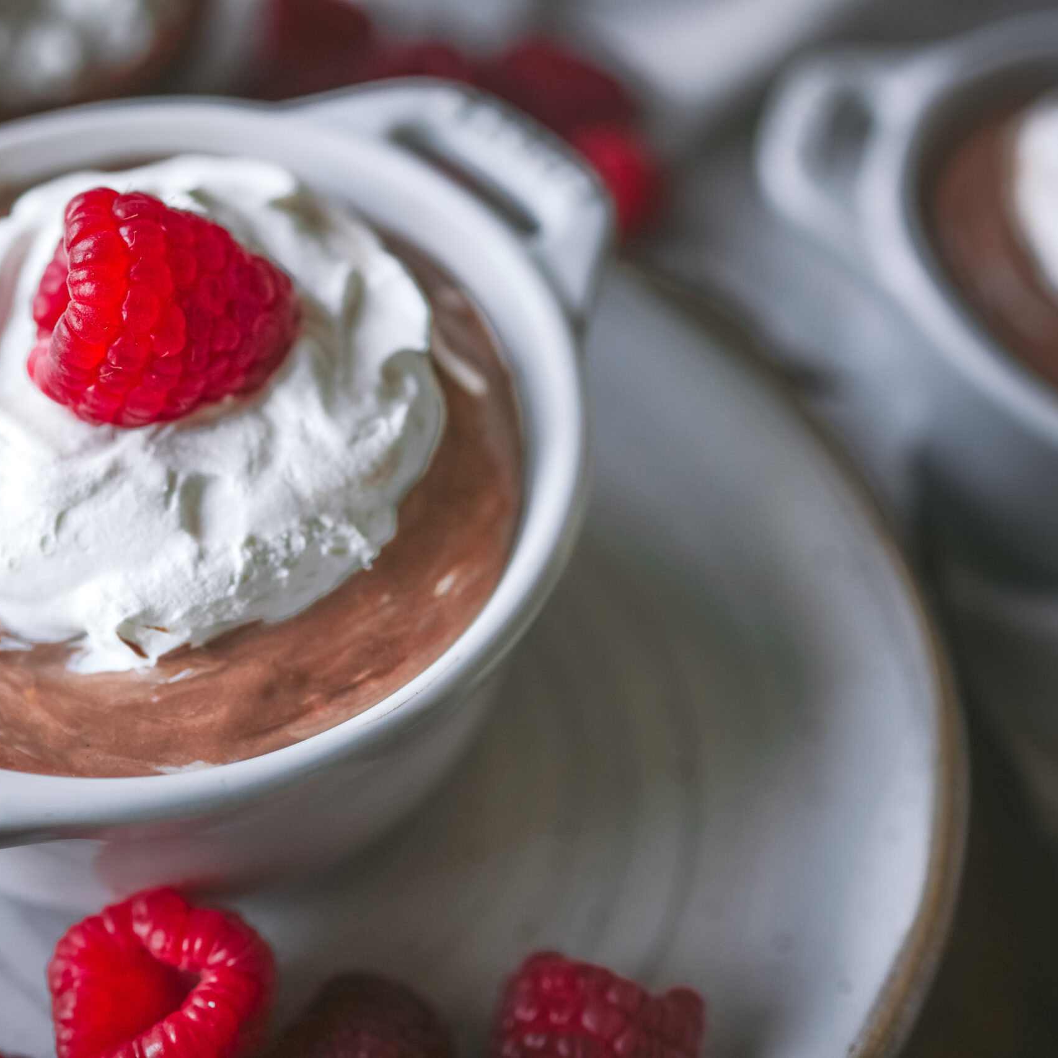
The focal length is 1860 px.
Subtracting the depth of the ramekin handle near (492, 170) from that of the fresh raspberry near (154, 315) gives -1.7 inches.
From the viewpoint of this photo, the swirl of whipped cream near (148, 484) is 7.7 inches away.
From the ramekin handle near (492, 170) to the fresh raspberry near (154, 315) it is 2.4 inches.
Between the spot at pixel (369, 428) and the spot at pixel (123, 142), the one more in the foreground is the spot at pixel (369, 428).
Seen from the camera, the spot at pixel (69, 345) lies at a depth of 7.6 inches.
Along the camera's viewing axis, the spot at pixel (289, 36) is 12.3 inches out.
